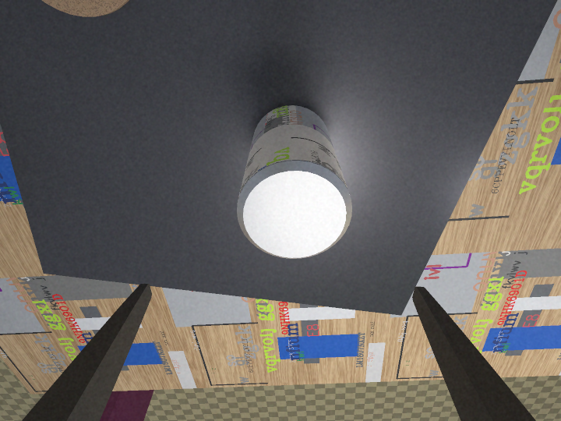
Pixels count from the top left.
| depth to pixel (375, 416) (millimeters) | 1763 |
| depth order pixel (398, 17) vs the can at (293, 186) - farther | pixel (398, 17) |
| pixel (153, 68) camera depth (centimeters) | 26.3 |
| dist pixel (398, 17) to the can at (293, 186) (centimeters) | 16.3 |
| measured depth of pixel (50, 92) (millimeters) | 273 |
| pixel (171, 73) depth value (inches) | 10.4 |
